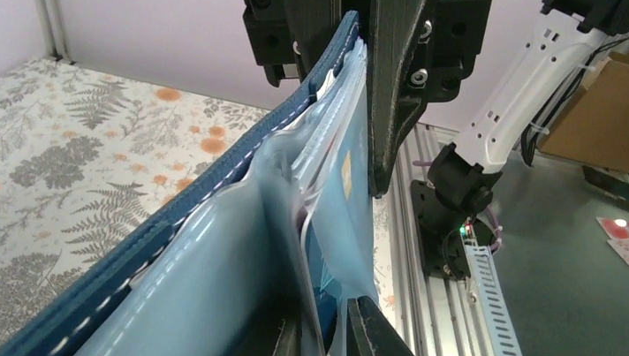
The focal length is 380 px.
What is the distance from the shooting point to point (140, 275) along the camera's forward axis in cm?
6.2

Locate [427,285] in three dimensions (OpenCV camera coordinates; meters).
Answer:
(0.157, 0.151, 0.531)

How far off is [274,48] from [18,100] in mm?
669

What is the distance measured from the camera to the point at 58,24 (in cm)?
75.9

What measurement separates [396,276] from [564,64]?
1.072 feet

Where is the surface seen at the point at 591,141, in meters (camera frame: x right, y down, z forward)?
(0.610, -0.079, 0.828)

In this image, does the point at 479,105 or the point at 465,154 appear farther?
the point at 479,105

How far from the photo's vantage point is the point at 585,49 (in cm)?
38.9

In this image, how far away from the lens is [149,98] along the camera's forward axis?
2.349 ft

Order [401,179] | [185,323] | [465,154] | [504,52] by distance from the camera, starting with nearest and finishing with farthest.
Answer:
[185,323] → [465,154] → [401,179] → [504,52]

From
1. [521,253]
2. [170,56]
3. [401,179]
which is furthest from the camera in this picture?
[170,56]

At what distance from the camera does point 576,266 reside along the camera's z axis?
61.4cm

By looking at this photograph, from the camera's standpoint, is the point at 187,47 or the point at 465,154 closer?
the point at 465,154

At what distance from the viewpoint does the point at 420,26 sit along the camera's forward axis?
12.8 centimetres

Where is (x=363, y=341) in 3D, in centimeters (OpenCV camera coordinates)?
(0.9, 3.0, 6.9)

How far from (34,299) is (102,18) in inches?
22.59

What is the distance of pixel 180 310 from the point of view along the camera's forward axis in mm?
65

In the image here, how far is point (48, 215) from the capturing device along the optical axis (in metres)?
0.485

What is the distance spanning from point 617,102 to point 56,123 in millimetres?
1048

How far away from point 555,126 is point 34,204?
95.9 centimetres

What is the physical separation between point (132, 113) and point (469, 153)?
55.7cm

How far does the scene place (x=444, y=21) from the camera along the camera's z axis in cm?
15.5

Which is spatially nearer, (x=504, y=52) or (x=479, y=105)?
(x=504, y=52)
